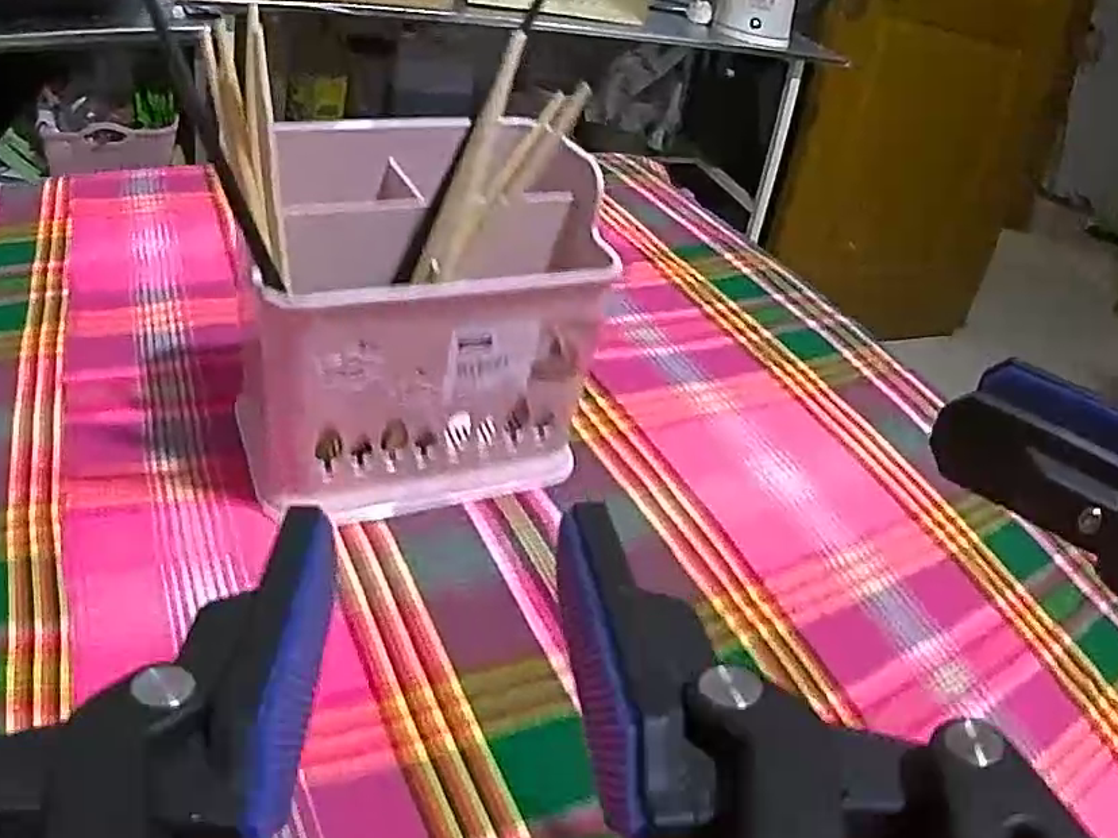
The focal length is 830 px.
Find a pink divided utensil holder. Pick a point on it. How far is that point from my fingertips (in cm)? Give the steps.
Where the fingertips would meet: at (438, 531), depth ~ 13.1 cm
Pink divided utensil holder: at (381, 401), depth ~ 32.1 cm
Ahead = object depth - fingertip depth = 32.1 - 13.1 = 19.0 cm
Right of the fingertips ~ -2.3 cm
Down from the fingertips ~ -0.1 cm
Total distance = sqrt(ahead**2 + right**2 + down**2) = sqrt(19.0**2 + (-2.3)**2 + (-0.1)**2) = 19.1 cm
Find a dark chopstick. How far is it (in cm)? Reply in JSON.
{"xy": [411, 261], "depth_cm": 34.2}
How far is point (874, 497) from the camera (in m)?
0.381
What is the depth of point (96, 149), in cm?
119.7
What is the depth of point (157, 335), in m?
0.438
